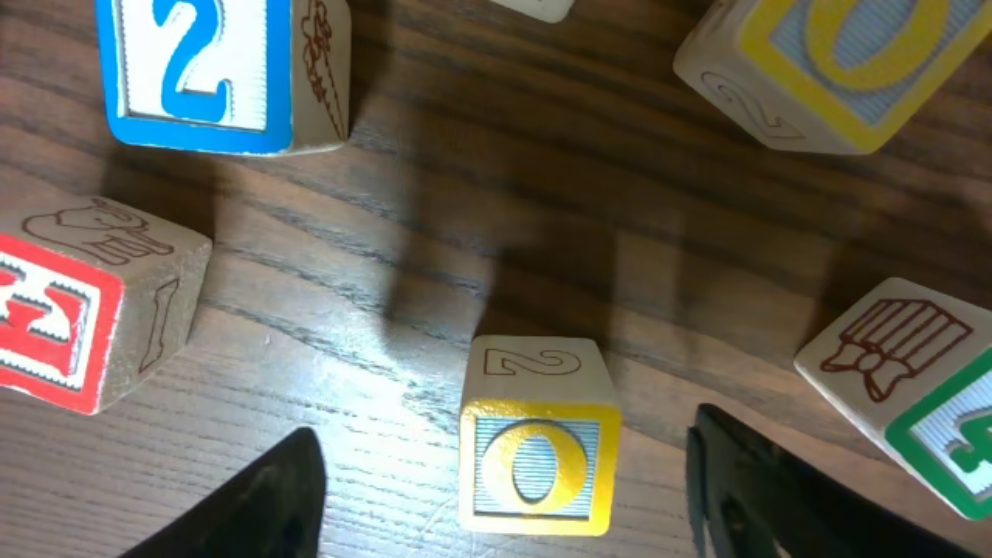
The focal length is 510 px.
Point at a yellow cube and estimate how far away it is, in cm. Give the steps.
Location: (543, 419)
Edges: (460, 433), (616, 438)
Span in pixels = sqrt((616 - 460)**2 + (438 - 433)**2) = 156 px
Actual span ~ 2.9 cm
Depth = focal length * actual span / span in pixels = 510 * 2.9 / 156 = 9.5 cm
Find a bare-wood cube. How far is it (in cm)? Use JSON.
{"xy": [101, 264], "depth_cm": 8.7}
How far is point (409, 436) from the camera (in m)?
0.128
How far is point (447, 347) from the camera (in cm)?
12.1
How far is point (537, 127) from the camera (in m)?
0.107
